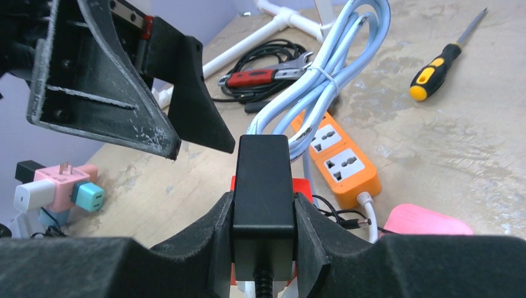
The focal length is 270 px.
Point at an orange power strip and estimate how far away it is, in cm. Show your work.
Pixel: (347, 170)
Edges: (320, 171), (359, 149)
Apparent size = sqrt((359 - 320)^2 + (171 - 149)^2) = 45 px
Real size ≈ 4.9 cm
Distance from the camera = focal length * real size / apparent size = 270 * 4.9 / 45 = 29.4 cm
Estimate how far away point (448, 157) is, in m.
0.276
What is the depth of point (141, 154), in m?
0.545
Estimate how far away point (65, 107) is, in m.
0.162
